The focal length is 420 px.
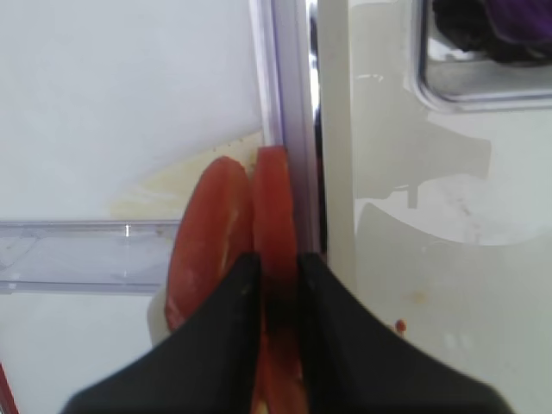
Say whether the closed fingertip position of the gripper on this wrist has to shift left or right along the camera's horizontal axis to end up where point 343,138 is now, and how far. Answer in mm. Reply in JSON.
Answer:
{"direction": "right", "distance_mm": 23}

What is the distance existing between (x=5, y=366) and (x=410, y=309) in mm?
211

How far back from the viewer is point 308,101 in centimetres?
15.1

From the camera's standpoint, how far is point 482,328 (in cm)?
16.6

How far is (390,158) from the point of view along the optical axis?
15.1 cm

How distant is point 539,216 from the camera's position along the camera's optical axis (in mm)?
148

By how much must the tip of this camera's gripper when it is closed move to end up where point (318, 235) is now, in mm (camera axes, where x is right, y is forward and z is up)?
(15, 45, 9)

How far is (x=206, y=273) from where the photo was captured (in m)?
0.117

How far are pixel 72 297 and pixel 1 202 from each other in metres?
0.054

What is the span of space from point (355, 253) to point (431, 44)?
0.261 feet

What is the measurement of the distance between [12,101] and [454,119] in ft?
0.558

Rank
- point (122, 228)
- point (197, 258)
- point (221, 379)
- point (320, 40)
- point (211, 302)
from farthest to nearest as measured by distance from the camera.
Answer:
1. point (122, 228)
2. point (320, 40)
3. point (197, 258)
4. point (211, 302)
5. point (221, 379)

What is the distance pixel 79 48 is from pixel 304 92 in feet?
0.285

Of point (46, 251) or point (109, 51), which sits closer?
point (109, 51)

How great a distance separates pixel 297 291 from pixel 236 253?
2.5cm

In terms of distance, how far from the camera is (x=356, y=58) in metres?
0.142

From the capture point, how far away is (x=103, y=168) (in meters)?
0.176

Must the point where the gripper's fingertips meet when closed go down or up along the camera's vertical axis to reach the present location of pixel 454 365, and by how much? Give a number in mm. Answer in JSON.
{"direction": "down", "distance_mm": 45}

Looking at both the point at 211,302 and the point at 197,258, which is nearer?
the point at 211,302

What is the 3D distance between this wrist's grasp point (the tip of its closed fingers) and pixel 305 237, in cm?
4.9

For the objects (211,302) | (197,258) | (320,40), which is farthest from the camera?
(320,40)

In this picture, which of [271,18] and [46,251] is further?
[46,251]

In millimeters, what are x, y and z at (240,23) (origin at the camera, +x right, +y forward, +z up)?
(-13, 147, 57)

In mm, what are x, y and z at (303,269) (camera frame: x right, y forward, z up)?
(6, 105, -20)

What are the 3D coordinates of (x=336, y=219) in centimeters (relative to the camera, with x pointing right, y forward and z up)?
(2.3, 16.3, -1.3)

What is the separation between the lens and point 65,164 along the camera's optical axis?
17.8 cm

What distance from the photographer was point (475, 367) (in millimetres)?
173
